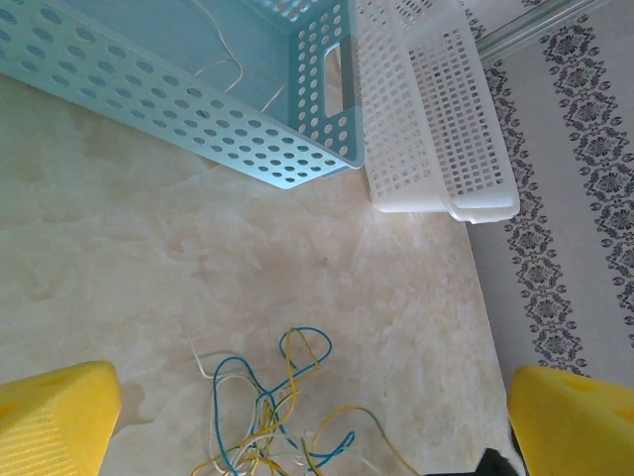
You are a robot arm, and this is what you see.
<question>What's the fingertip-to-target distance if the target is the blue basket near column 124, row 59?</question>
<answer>Roughly 19.6cm</answer>
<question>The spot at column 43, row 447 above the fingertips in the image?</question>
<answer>No</answer>
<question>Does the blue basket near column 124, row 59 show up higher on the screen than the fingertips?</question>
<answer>Yes</answer>
